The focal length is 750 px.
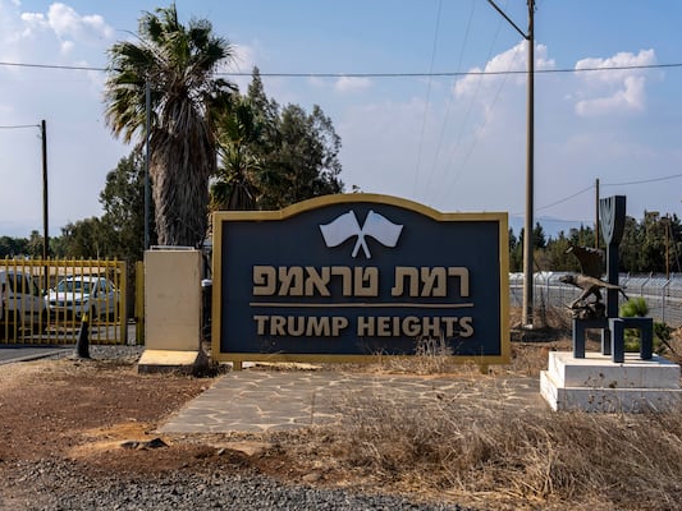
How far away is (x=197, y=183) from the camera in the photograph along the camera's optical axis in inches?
709

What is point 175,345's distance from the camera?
1233cm

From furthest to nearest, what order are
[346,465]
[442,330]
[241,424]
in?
[442,330] > [241,424] > [346,465]

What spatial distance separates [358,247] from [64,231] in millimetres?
56284

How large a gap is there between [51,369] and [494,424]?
8.22 m

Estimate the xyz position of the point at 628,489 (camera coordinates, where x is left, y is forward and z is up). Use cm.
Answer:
(-204, 529, -166)

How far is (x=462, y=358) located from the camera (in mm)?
11720

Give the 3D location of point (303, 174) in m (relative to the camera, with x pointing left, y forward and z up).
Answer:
(1.55, 31.54, 3.40)

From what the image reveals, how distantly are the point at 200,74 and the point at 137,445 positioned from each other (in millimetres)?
12759

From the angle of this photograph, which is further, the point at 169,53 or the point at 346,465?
the point at 169,53

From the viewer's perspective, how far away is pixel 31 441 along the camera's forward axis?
24.1 ft

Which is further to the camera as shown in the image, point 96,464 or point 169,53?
point 169,53

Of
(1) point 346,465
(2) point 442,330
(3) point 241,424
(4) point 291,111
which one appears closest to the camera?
(1) point 346,465

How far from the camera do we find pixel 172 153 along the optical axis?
58.5 ft

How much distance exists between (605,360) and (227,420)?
439 cm

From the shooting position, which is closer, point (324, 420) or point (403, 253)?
point (324, 420)

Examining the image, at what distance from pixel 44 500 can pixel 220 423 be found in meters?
2.69

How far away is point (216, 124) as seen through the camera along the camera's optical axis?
1943cm

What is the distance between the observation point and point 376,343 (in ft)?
39.1

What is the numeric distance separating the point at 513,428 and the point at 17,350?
12.7 m

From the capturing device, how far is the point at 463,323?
11.8 metres

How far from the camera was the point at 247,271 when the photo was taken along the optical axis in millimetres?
12097

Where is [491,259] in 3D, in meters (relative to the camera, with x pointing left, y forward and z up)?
(-2.41, 11.94, -0.07)
